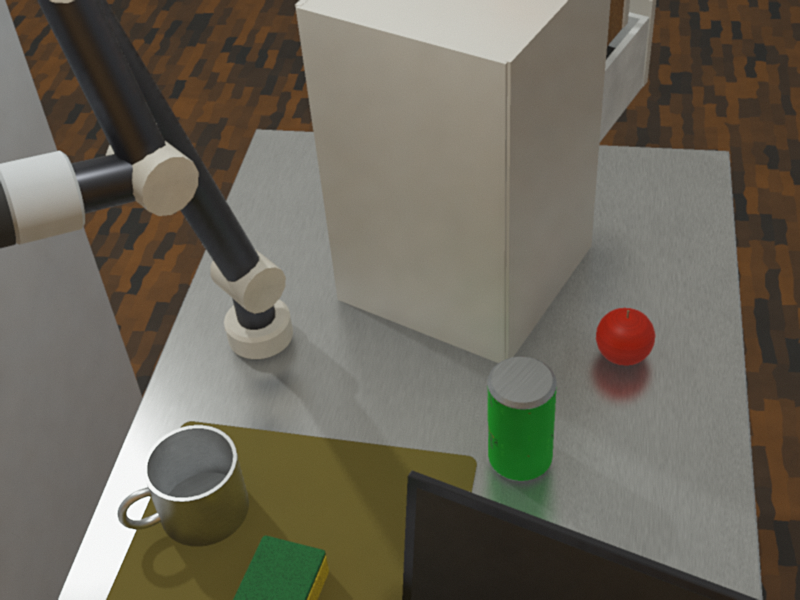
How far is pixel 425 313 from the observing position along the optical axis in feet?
4.12

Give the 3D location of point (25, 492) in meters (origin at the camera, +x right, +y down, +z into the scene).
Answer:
(-0.562, 0.289, 1.673)

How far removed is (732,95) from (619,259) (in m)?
1.56

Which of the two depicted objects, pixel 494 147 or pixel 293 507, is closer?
pixel 494 147

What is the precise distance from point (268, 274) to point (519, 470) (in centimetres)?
33.9

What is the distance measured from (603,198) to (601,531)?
19.93 inches

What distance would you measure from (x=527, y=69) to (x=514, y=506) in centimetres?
42.5

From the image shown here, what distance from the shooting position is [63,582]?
1.82 metres

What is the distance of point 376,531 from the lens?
109.4 cm

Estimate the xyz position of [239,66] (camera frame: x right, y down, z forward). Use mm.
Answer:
(-429, -623, 2975)

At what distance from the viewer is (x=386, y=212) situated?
3.874ft

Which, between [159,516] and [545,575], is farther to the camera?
[159,516]

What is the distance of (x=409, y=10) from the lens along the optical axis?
1042 millimetres

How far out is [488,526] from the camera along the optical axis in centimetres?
88.8

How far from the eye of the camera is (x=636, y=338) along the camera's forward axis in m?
1.19

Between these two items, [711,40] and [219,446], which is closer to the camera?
[219,446]

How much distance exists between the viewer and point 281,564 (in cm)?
103.3
